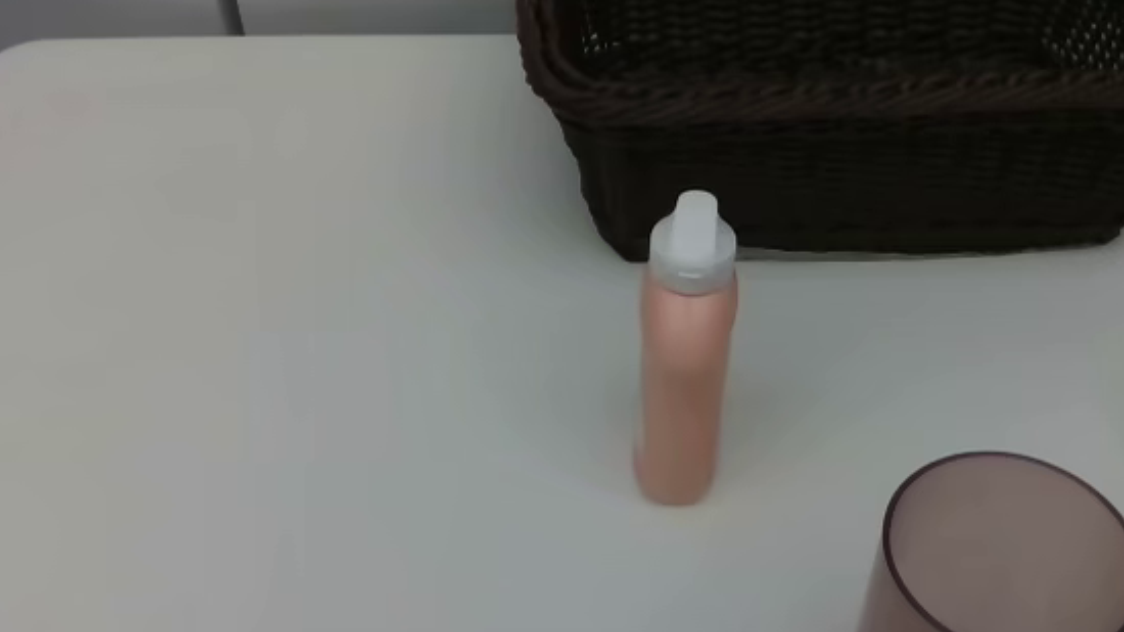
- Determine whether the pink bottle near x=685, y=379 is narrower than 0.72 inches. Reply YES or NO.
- NO.
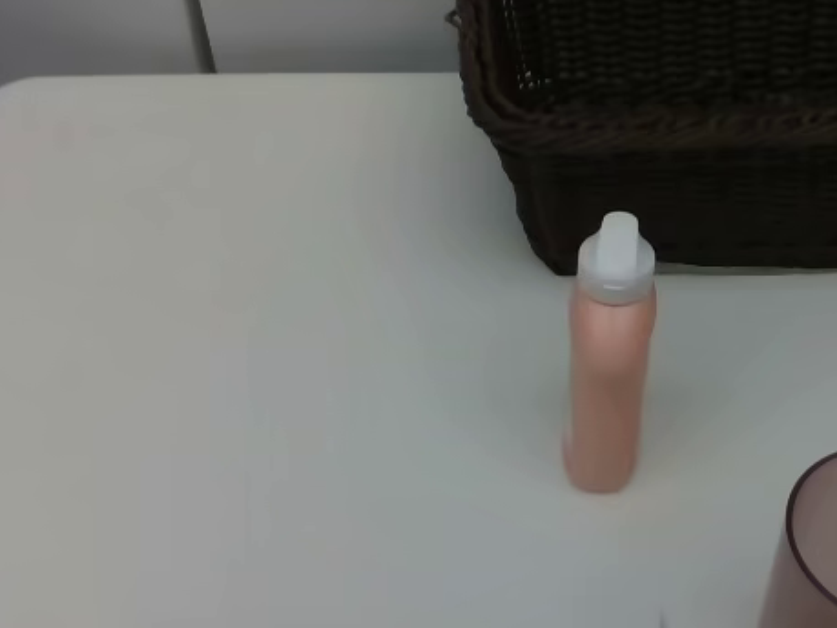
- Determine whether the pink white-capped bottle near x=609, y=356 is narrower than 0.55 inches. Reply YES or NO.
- NO.
